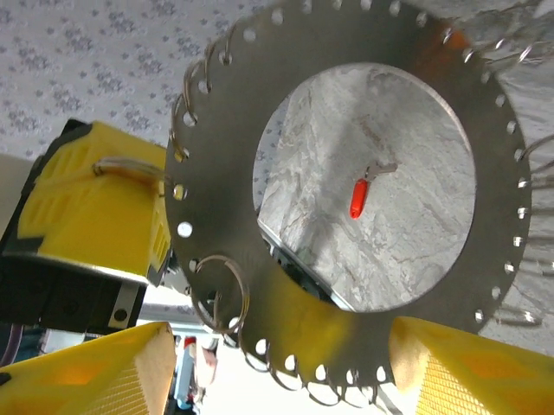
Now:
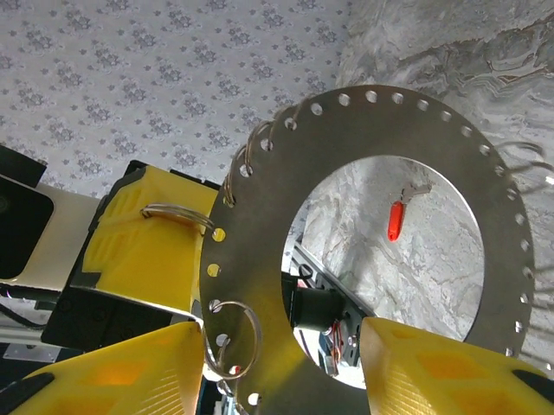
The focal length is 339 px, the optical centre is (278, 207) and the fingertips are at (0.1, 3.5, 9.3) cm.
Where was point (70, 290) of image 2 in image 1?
[2, 260]
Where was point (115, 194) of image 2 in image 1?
[54, 153]
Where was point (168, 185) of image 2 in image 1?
[120, 142]
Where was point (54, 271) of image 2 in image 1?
out of view
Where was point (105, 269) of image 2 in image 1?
[47, 233]
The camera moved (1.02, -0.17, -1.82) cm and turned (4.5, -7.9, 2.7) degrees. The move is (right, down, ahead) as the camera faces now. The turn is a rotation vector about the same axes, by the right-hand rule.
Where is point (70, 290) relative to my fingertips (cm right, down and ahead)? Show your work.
Same point in image 1: (2, 260)
Lens distortion: small
Without the rotation = (2, 260) rotated by (-4.5, 7.9, -2.7) degrees = (72, 292)
Disparity in x = 72 - 70 = 2 px, too small to triangulate
Estimated depth ≈ 15.4 cm
Right of the camera = (x - centre x) * depth / focal length = (70 - 278) * 15.4 / 339 = -9.4 cm
Down from the camera = (y - centre y) * depth / focal length = (290 - 207) * 15.4 / 339 = 3.8 cm
Offset = (right, down, depth) - fingertips = (-9.4, 3.8, 15.4) - (0.1, 3.5, 9.3) = (-9.5, 0.3, 6.1) cm
Between the fingers? no
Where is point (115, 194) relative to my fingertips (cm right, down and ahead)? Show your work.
Same point in image 1: (54, 153)
Lens distortion: small
Without the rotation = (54, 153) rotated by (-4.5, 7.9, -2.7) degrees = (116, 192)
Disparity in y = 192 - 194 = -2 px, too small to triangulate
Estimated depth ≈ 15.0 cm
Right of the camera = (x - centre x) * depth / focal length = (115 - 278) * 15.0 / 339 = -7.2 cm
Down from the camera = (y - centre y) * depth / focal length = (194 - 207) * 15.0 / 339 = -0.6 cm
Offset = (right, down, depth) - fingertips = (-7.2, -0.6, 15.0) - (0.1, 3.5, 9.3) = (-7.3, -4.1, 5.7) cm
Between the fingers? no
